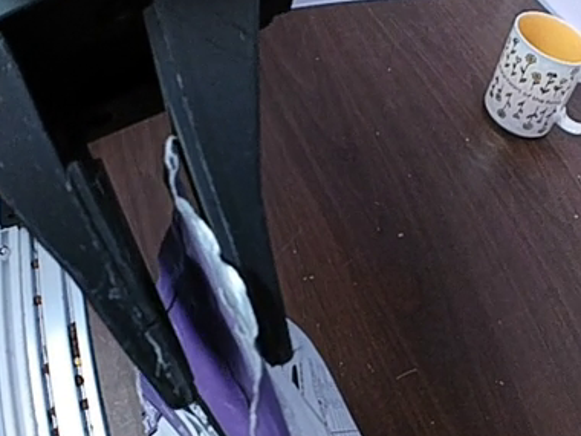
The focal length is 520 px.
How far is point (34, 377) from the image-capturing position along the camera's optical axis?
38.3 centimetres

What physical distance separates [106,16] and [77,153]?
0.089 ft

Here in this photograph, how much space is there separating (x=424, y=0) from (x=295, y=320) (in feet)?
1.700

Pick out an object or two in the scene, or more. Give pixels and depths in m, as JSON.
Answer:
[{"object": "patterned mug", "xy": [542, 77], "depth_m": 0.469}]

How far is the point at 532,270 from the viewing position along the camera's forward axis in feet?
1.485

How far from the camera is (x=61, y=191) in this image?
85 mm

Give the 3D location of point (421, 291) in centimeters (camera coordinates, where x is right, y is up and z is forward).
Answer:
(11.4, -6.3, 43.8)

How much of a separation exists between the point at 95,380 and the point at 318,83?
1.279ft

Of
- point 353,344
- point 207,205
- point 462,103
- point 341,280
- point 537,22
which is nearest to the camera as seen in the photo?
point 207,205

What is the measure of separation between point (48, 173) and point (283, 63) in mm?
542

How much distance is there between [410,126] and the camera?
0.546m

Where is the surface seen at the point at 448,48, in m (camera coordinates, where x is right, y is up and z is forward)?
(0.202, 0.222, 0.628)

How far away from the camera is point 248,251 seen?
0.302 feet

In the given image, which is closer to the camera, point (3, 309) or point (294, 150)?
point (3, 309)

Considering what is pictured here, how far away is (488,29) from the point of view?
662 millimetres

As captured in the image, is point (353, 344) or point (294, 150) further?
point (294, 150)

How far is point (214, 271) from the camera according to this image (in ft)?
0.307

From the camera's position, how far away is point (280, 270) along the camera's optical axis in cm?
44.7
